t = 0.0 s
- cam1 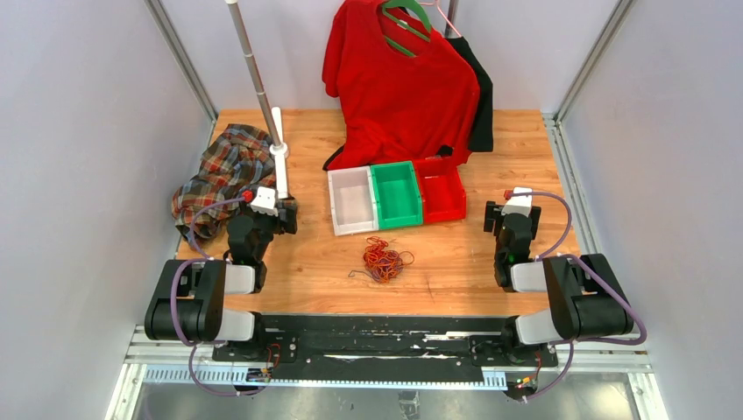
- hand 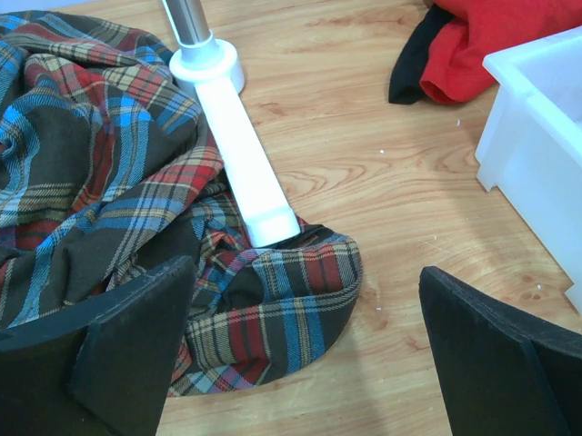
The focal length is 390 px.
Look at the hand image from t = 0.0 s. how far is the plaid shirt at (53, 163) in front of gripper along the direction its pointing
About 7.4 centimetres along the axis.
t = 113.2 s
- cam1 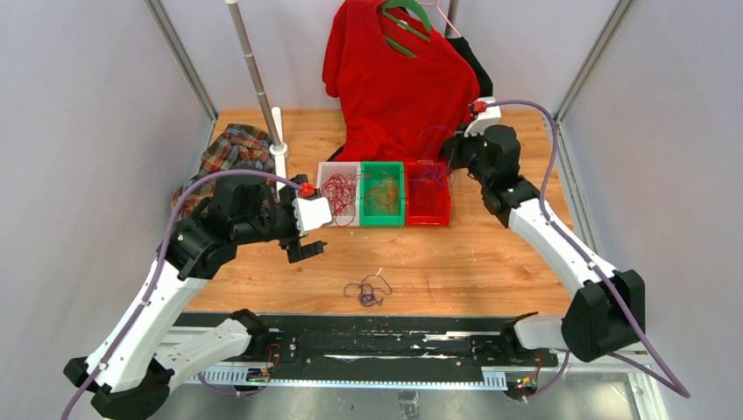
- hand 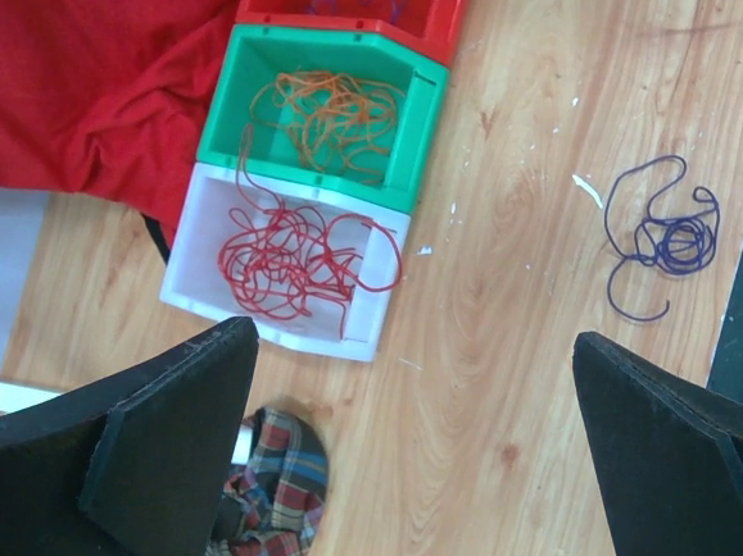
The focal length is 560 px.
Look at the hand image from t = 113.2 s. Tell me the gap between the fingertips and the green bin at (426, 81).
Around 32.7 centimetres to the green bin at (426, 81).
